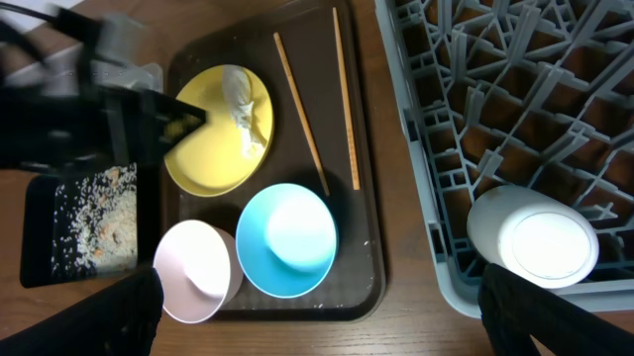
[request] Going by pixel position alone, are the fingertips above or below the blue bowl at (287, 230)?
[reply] Below.
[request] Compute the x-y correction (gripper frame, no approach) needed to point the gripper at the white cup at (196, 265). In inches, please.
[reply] Left by 6.2 in, down by 8.4 in.
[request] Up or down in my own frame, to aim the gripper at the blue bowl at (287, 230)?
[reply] Down.
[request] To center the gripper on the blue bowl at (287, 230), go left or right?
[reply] Left.
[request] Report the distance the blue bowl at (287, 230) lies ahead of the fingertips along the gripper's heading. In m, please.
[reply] 0.249 m.
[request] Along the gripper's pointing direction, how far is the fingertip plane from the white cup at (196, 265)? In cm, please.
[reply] 26.6 cm.
